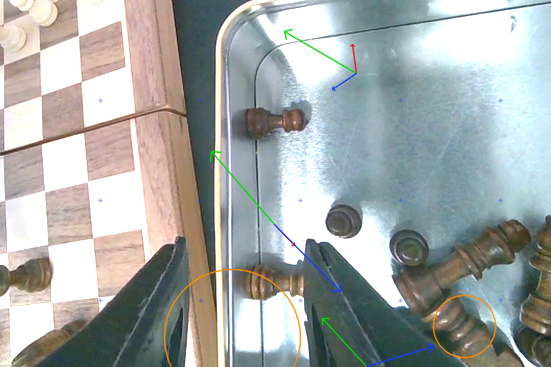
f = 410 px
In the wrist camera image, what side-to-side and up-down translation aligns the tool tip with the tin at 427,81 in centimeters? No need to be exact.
9 right and 1 up
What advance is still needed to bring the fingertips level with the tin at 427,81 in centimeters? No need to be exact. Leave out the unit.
11
